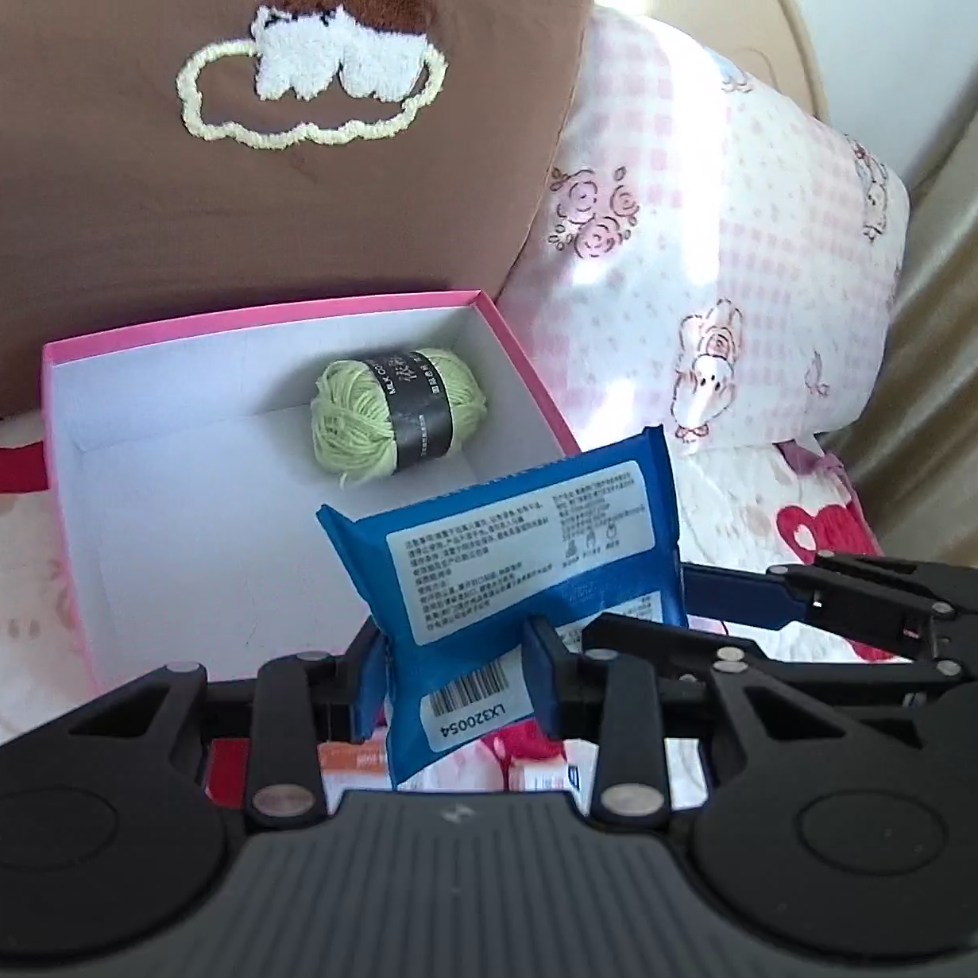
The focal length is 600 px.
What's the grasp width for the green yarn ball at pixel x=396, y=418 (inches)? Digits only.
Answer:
3.1
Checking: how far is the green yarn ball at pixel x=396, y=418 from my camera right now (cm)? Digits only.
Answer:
36.8
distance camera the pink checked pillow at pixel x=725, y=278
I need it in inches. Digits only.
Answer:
18.8
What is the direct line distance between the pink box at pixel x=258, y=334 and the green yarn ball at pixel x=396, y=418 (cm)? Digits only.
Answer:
10.0
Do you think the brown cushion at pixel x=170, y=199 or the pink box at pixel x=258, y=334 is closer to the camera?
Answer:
brown cushion
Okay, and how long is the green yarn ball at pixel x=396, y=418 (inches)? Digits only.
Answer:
4.6
